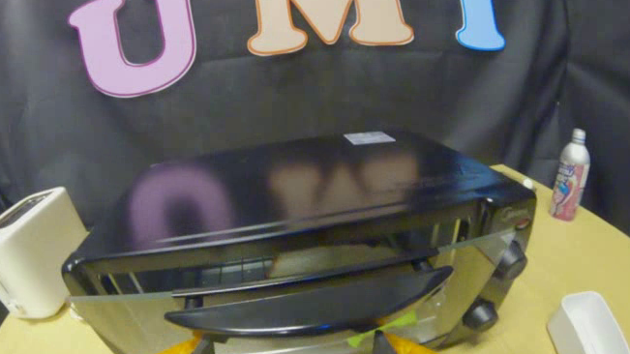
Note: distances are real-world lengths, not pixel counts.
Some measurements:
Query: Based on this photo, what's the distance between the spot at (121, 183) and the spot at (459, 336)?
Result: Roughly 26.4 in.
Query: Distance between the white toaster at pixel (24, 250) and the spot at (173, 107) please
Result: approx 15.7 in
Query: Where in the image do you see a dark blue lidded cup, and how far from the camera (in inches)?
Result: I don't see any dark blue lidded cup in this image.
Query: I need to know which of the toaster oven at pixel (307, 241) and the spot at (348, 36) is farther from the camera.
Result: Looks like the spot at (348, 36).
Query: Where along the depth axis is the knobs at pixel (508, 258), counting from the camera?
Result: 7.6 in from the camera.
